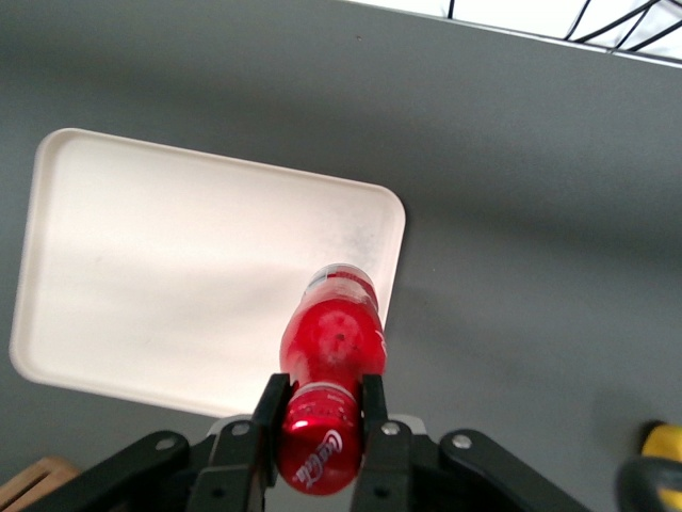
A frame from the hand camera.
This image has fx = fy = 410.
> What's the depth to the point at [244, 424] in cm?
11.2 centimeters
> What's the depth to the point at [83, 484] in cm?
8.8 centimeters
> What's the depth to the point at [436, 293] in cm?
43.3 centimeters
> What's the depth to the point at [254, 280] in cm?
43.2 centimeters
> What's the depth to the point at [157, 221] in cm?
42.9 centimeters
